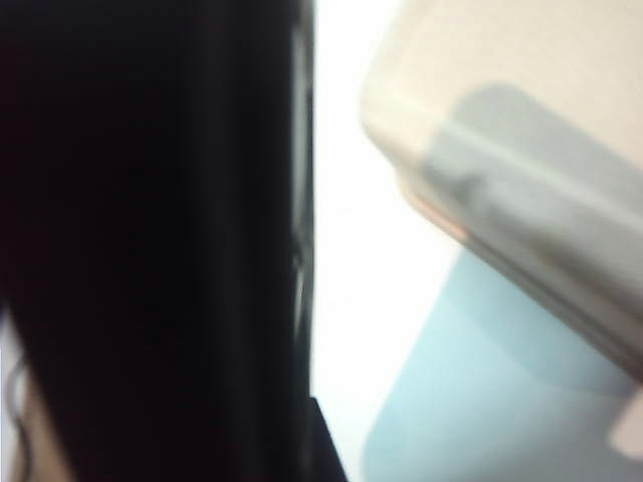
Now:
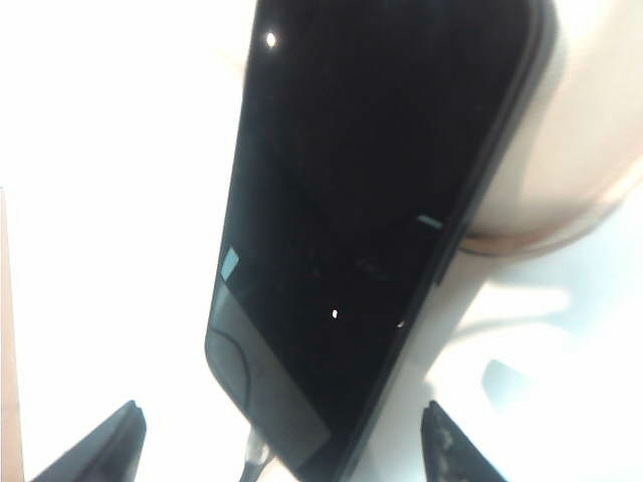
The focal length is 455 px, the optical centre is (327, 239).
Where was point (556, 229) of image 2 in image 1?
out of view
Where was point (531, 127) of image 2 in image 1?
out of view
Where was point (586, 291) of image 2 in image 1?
out of view
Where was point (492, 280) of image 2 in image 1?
out of view
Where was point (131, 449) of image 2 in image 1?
on the gripper
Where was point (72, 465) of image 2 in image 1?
on the gripper
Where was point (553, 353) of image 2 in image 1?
out of view
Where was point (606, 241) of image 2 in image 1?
out of view
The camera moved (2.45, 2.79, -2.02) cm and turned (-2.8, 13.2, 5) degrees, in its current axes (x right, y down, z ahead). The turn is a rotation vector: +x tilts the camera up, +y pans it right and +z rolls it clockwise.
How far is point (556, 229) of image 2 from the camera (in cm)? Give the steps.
Same point in image 1: out of view, so can't triangulate
Estimated depth ~ 14.1 cm
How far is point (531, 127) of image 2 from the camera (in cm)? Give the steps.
Same point in image 1: out of view, so can't triangulate
Estimated depth ~ 10.8 cm
